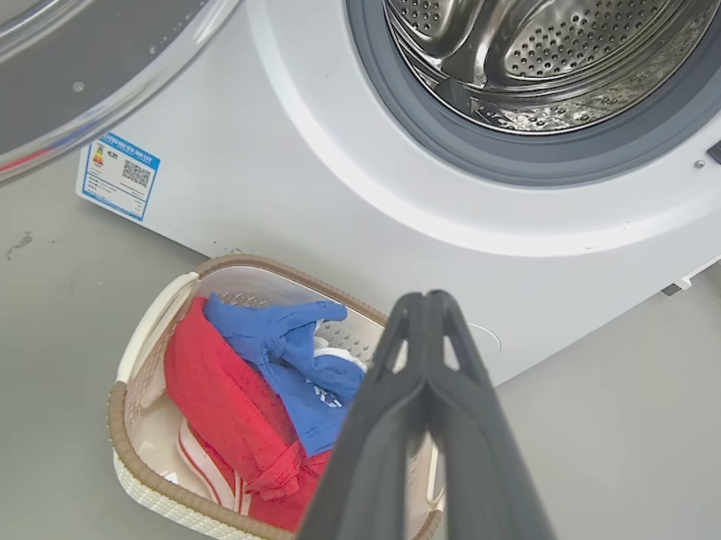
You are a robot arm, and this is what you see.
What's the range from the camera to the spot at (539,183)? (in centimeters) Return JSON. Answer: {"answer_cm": 47.7}
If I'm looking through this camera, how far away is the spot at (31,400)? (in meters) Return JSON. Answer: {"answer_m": 0.504}
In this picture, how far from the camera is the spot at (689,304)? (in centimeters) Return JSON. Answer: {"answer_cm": 131.3}
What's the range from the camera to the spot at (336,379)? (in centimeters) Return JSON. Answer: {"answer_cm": 48.7}
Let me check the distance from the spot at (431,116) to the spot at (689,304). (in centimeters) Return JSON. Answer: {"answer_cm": 127.1}
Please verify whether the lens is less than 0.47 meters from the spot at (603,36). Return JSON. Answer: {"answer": false}
